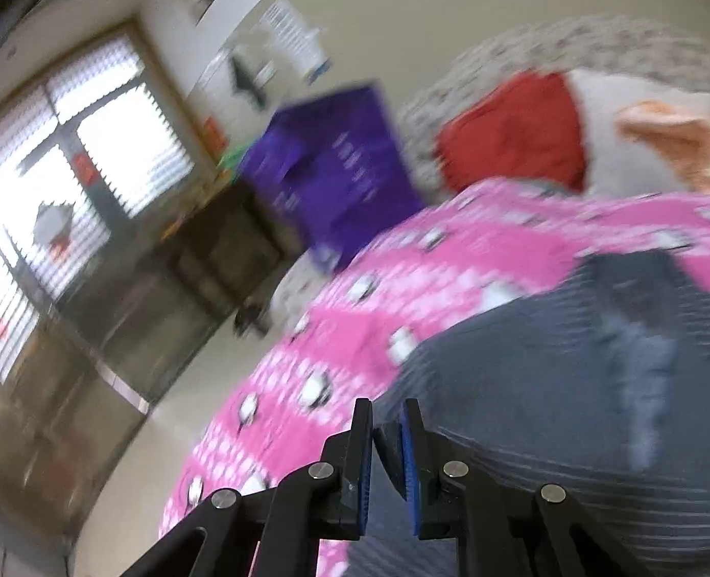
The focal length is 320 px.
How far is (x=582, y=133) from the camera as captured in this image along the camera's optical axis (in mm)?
512

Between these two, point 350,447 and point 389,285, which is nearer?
point 350,447

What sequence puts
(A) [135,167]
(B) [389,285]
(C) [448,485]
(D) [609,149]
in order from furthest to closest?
(A) [135,167]
(D) [609,149]
(B) [389,285]
(C) [448,485]

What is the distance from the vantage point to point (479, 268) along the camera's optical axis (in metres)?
0.312

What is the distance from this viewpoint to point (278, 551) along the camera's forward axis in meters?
0.042

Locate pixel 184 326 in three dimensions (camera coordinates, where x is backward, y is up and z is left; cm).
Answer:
(-220.6, -25.8, 133.7)

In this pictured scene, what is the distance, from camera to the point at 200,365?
81.20 inches

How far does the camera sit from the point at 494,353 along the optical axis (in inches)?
9.42

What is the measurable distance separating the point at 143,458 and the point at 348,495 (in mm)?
2323

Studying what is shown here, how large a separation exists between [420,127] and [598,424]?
3.120 feet

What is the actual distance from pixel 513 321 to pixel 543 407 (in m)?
0.079

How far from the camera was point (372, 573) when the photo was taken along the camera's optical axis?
0.133 m

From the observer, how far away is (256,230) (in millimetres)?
2497

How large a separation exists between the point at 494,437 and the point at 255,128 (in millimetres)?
2156

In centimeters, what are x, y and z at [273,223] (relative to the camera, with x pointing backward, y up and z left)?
(-245.6, 53.4, 66.0)

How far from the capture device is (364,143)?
57.9 centimetres

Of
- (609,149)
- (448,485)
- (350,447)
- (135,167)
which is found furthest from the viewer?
(135,167)

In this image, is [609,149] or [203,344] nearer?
[609,149]

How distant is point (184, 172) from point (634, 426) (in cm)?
269.8

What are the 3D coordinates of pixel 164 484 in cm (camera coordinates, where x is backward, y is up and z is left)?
(-126.9, -103.2, 109.6)

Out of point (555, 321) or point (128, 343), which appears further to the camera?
point (128, 343)

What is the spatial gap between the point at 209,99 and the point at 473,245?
2.387 metres

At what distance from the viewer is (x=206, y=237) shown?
1.588 m
